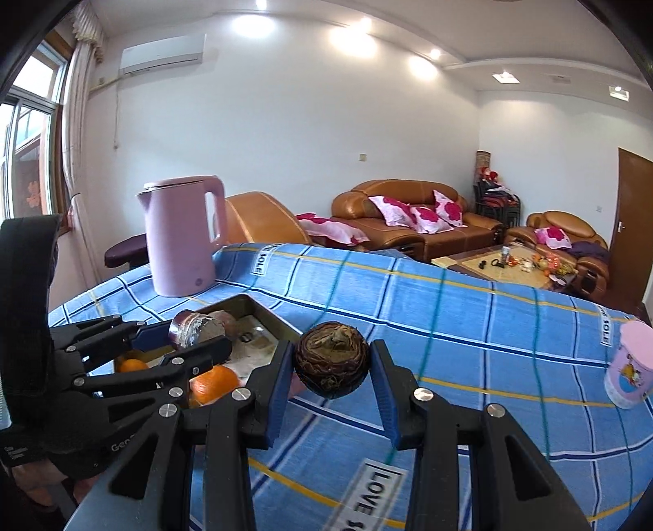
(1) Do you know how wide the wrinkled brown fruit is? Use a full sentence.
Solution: In reality, the wrinkled brown fruit is 0.035 m wide.
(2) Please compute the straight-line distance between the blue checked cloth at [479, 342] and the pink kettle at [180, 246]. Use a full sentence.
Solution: The Euclidean distance from the blue checked cloth at [479, 342] to the pink kettle at [180, 246] measures 0.496 m.
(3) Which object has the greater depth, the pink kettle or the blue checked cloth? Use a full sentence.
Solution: Seen from the camera, of the pink kettle and the blue checked cloth the further one is the pink kettle.
